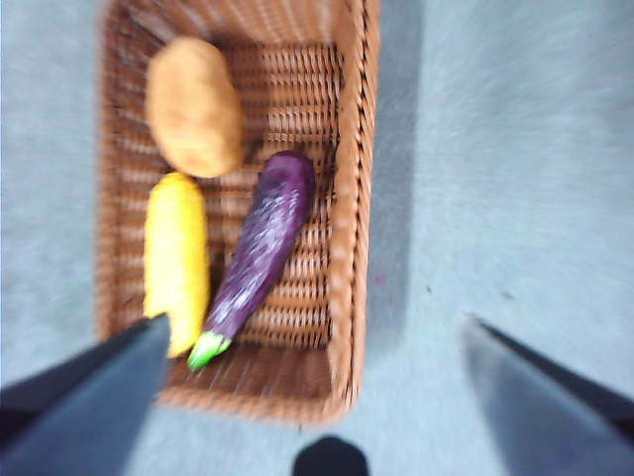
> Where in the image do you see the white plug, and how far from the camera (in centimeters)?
There isn't a white plug in this view.
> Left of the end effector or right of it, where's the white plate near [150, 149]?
I don't see a white plate.
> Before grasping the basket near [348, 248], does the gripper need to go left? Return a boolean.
False
